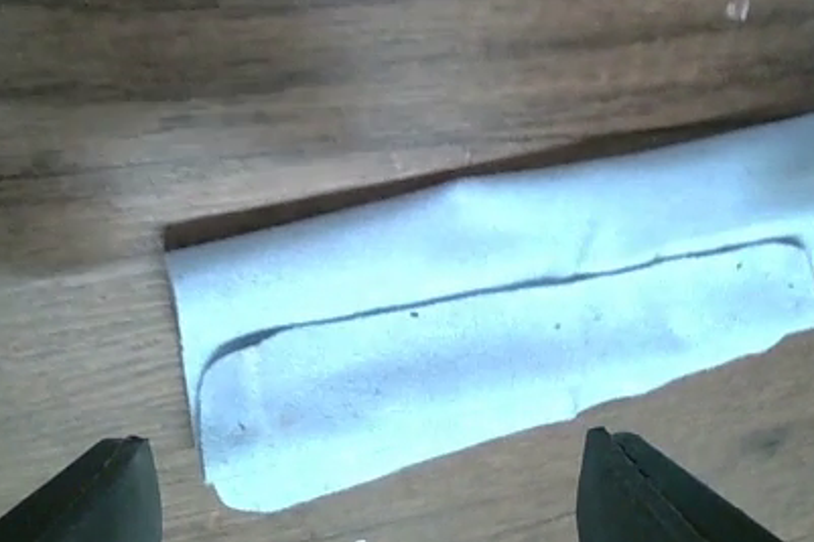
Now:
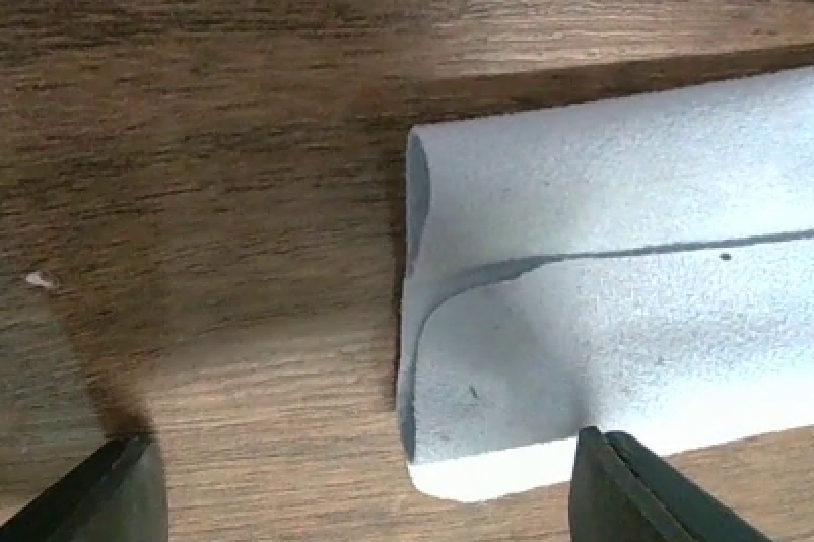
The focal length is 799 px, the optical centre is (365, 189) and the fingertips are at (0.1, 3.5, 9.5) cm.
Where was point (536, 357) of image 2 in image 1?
[284, 397]
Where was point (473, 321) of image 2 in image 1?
[234, 377]
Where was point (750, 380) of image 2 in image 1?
[450, 400]
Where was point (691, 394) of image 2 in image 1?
[407, 414]
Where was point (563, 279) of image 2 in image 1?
[296, 341]
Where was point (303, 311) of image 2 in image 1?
[112, 379]
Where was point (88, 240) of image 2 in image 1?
out of view
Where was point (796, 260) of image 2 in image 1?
[468, 312]
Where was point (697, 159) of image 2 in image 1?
[368, 253]
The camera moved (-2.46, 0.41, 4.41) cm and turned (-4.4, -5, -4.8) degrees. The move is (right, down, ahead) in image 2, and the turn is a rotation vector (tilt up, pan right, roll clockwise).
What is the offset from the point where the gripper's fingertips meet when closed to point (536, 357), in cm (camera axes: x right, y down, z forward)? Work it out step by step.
Same point in image 1: (284, 397)
Lens distortion: small
With the camera's turn undone = (284, 397) rotated by (4.4, 5, 4.8) degrees = (341, 327)
Shift in x = 341 − 536 = -195 px
Pixels from centre = 341 − 365 = -24 px
Depth = (focal length × move right − pixels from centre × move ahead) / shift = (799 × (-2.46) − (-24) × 4.41) / (-195) = (-1965.54 − (-105.84)) / (-195) = -1859.7 / (-195) = 9.5 cm
Right of the camera = (x − centre x) × depth / focal length = (536 − 365) × 9.5 / 799 = 2.0 cm
Down from the camera = (y − centre y) × depth / focal length = (357 − 189) × 9.5 / 799 = 2.0 cm
From the fingertips = (right, down, depth) − fingertips = (2.0, 2.0, 9.5) − (0.1, 3.5, 9.5) = (1.9, -1.5, 0.0) cm
Is that point where the fingertips would close? maybe
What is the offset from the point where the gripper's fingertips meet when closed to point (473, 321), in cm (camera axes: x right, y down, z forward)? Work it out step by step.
Same point in image 1: (234, 377)
Lens distortion: small
With the camera's turn undone = (234, 377) rotated by (4.4, 5, 4.8) degrees = (294, 303)
Shift in x = 294 − 473 = -179 px
Pixels from centre = 294 − 365 = -71 px
Depth = (focal length × move right − pixels from centre × move ahead) / shift = (799 × (-2.46) − (-71) × 4.41) / (-179) = (-1965.54 − (-313.11)) / (-179) = -1652.43 / (-179) = 9.2 cm
Right of the camera = (x − centre x) × depth / focal length = (473 − 365) × 9.2 / 799 = 1.2 cm
Down from the camera = (y − centre y) × depth / focal length = (321 − 189) × 9.2 / 799 = 1.5 cm
From the fingertips = (right, down, depth) − fingertips = (1.2, 1.5, 9.2) − (0.1, 3.5, 9.5) = (1.1, -2.0, -0.3) cm
Is that point where the fingertips would close? no
